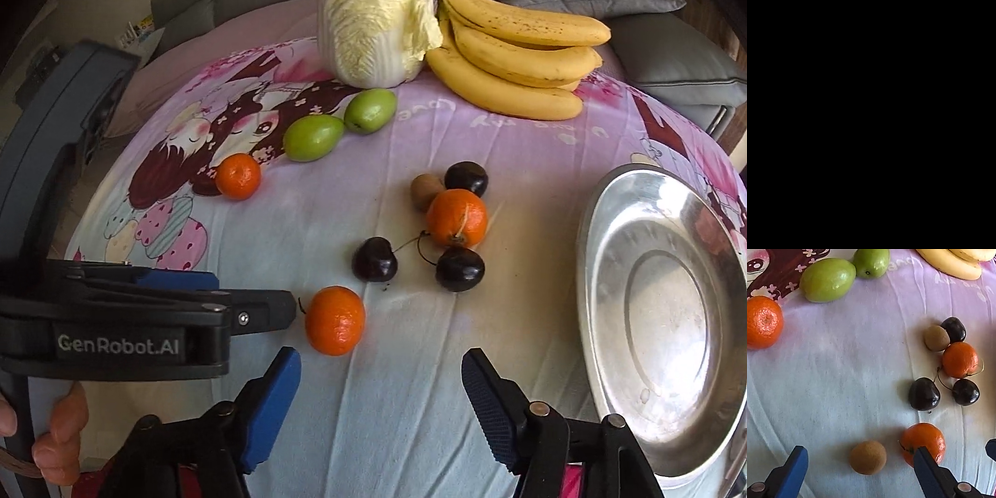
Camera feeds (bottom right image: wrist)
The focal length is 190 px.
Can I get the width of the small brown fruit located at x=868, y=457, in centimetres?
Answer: It measures about 2.8 centimetres.
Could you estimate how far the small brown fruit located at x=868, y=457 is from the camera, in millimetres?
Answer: Roughly 129 millimetres from the viewpoint.
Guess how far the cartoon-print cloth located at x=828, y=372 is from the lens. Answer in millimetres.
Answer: 148 millimetres.
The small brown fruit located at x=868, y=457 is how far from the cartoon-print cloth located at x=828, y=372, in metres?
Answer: I get 0.071 metres.
